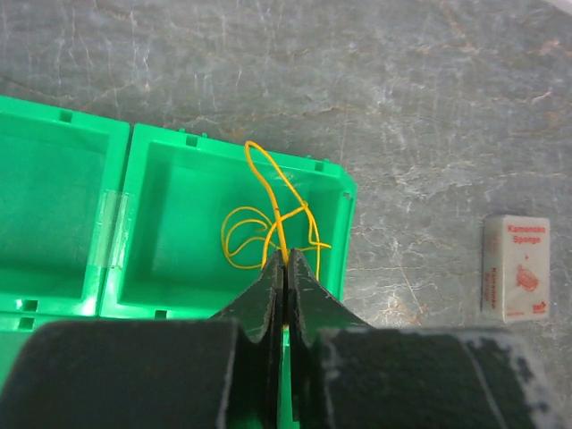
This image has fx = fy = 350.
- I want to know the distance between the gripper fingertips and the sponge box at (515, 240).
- Distance from the claw tips to the sponge box at (515, 240) is estimated at 322 mm.
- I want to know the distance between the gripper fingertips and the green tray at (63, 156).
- Distance from the claw tips to the green tray at (63, 156) is estimated at 220 mm.
